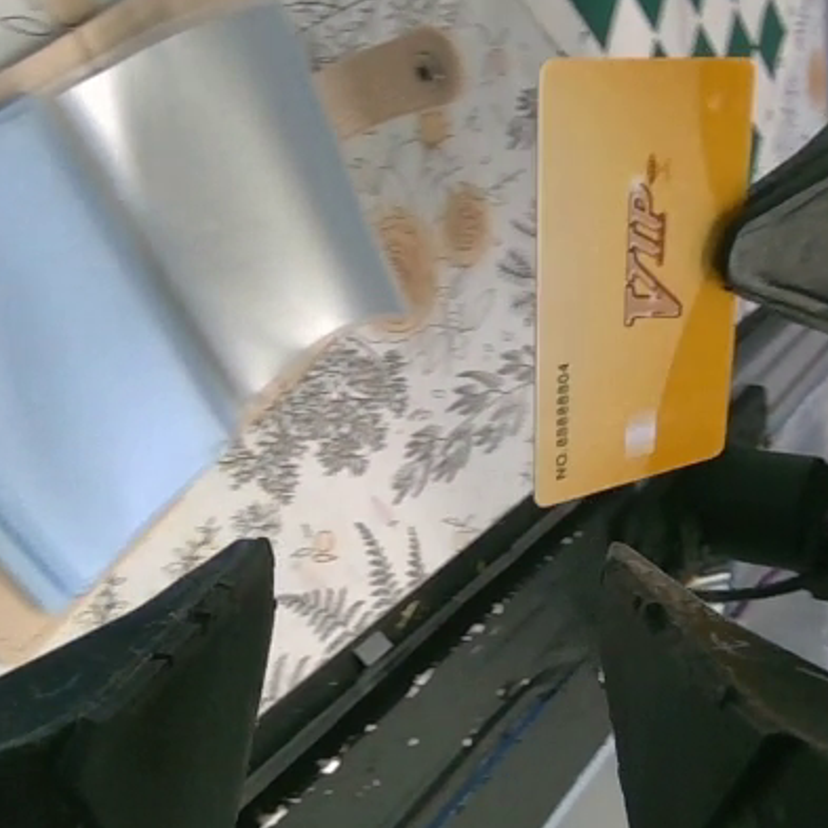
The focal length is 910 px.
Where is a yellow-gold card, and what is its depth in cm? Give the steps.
Position in the image: (645, 121)
Edge pixels: (642, 478), (646, 60)
Apparent size = √((646 − 642)² + (478 − 60)²) = 418 px
True size ≈ 8.3 cm
Distance from the camera = focal length × true size / apparent size = 910 × 8.3 / 418 = 18.1 cm
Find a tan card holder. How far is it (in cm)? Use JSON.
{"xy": [397, 79], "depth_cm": 25.2}
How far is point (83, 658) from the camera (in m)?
0.093
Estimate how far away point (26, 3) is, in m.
0.196
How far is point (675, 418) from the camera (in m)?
0.195
